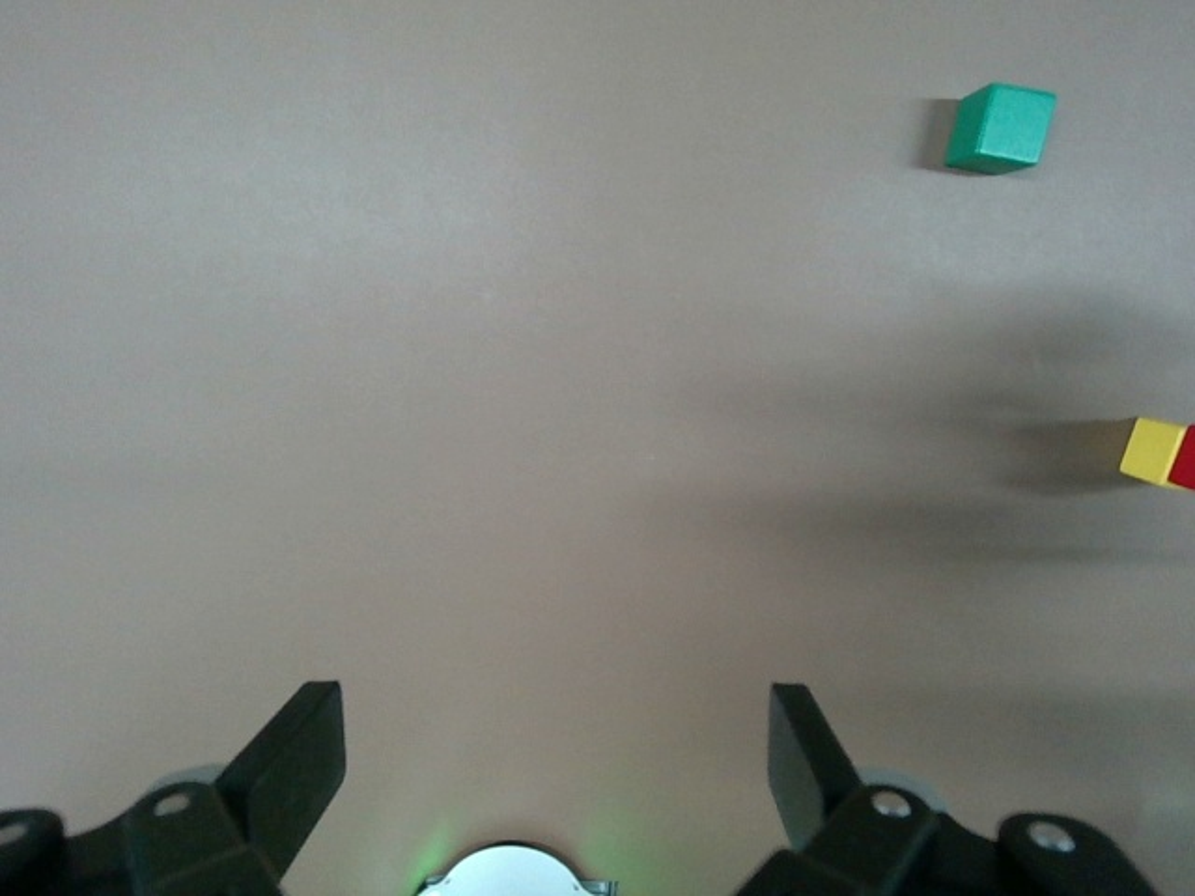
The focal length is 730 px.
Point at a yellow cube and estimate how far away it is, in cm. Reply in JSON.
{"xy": [1154, 439], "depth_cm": 60.1}
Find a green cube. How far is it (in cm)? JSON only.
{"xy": [1001, 126], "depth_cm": 51.8}
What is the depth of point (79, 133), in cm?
56.0
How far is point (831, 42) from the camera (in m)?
0.55
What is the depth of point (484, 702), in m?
0.68
